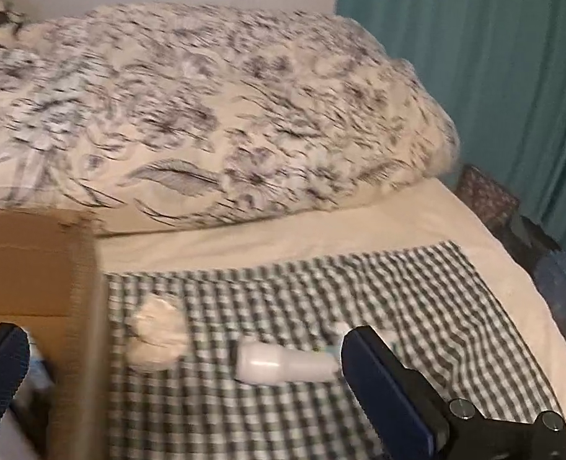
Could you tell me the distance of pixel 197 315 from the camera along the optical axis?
0.421m

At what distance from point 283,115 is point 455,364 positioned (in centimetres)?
43.5

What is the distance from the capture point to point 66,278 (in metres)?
0.330

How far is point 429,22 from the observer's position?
125.4 centimetres

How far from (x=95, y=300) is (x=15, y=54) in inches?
18.03

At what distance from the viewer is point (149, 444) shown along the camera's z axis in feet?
0.945

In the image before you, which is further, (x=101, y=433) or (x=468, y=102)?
(x=468, y=102)

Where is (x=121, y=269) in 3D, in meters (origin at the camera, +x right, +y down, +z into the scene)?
(-0.203, 0.052, 0.453)

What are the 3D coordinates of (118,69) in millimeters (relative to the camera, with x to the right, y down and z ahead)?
(-238, -246, 502)

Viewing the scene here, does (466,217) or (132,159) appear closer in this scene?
(132,159)

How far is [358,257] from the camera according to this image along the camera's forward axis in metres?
0.519

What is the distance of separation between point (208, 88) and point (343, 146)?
0.232 m

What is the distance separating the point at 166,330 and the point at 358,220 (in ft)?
1.248

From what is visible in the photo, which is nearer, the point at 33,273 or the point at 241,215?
the point at 33,273

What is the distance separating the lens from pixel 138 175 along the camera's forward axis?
45.8 cm

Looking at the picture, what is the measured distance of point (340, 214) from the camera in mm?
632

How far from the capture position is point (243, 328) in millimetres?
420
